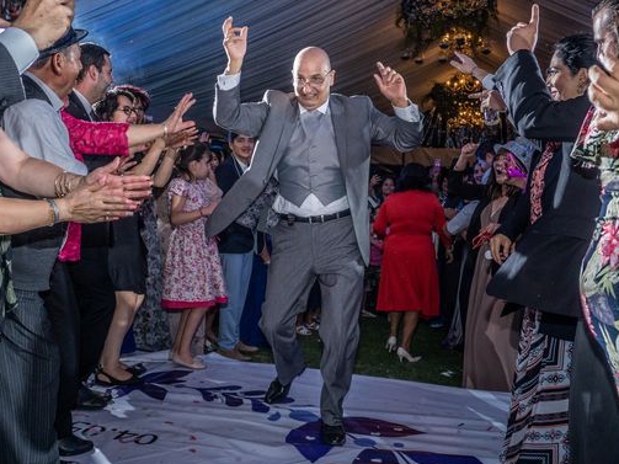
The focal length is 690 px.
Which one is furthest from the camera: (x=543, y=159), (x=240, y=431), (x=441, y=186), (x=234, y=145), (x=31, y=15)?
(x=441, y=186)

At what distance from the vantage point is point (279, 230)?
345 centimetres

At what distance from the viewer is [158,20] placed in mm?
5668

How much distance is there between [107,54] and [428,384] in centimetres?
255

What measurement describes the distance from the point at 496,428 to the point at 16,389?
2272 millimetres

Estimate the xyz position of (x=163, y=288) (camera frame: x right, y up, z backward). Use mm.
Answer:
(-983, -380, -4614)

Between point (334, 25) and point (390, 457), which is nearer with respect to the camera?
point (390, 457)

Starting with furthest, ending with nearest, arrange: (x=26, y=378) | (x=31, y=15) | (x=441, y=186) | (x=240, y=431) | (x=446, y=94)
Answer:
1. (x=446, y=94)
2. (x=441, y=186)
3. (x=240, y=431)
4. (x=26, y=378)
5. (x=31, y=15)

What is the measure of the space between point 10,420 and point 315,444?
4.89 ft

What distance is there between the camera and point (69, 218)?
1578mm

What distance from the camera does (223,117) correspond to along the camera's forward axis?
3265 millimetres

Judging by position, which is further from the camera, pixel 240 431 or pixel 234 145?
pixel 234 145

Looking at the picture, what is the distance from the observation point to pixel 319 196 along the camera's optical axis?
335 cm

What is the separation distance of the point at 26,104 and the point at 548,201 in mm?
1732

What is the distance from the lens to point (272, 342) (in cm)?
345

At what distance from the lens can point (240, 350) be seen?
5.38 metres

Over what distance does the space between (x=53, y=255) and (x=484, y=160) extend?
459 cm

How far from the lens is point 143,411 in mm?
3435

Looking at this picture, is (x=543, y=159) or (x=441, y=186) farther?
(x=441, y=186)

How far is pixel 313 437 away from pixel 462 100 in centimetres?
861

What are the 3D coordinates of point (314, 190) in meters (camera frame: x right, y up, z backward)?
(0.02, 0.20, -3.36)

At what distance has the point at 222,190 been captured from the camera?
17.3 feet

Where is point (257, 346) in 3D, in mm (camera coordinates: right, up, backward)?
(-418, -924, -5585)
